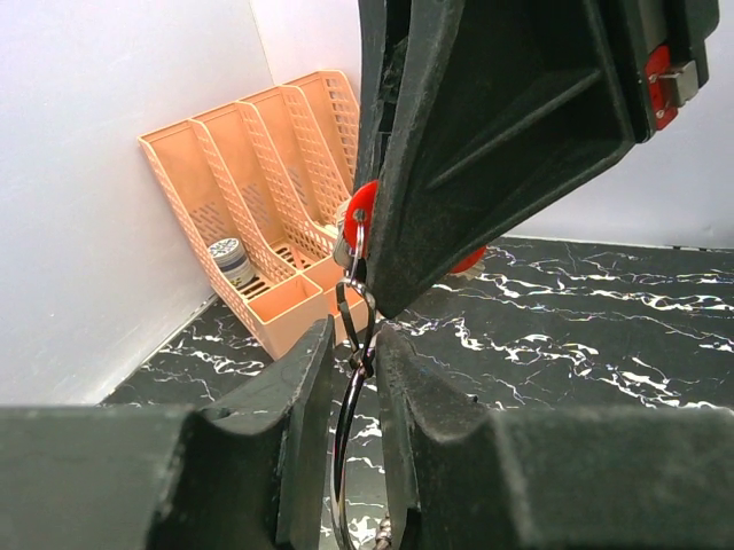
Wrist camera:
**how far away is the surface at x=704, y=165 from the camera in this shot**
The depth is 56.6 cm.

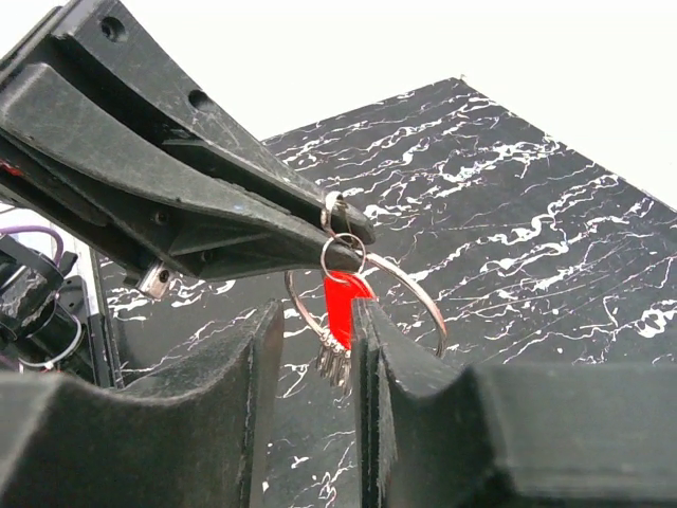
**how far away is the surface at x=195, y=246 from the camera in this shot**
The depth is 17.0 cm.

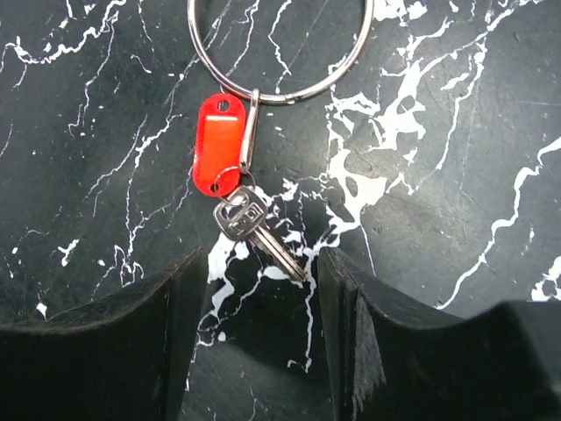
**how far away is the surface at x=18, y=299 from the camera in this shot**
The depth is 18.1 cm.

